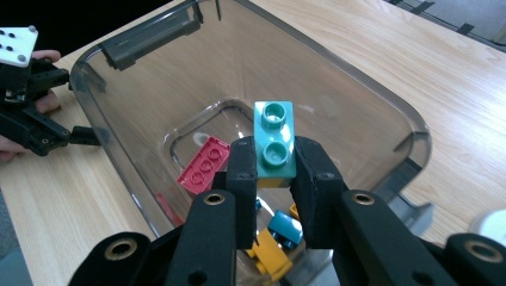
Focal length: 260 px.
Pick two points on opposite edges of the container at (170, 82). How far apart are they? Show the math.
Actual size: about 21.2 cm
Edge pixels: (89, 119), (419, 114)
Size in the image = sqrt((419 - 89)^2 + (119 - 114)^2) = 330 px
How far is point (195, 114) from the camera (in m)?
0.332
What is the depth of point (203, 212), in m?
0.065
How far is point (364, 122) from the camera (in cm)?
19.3
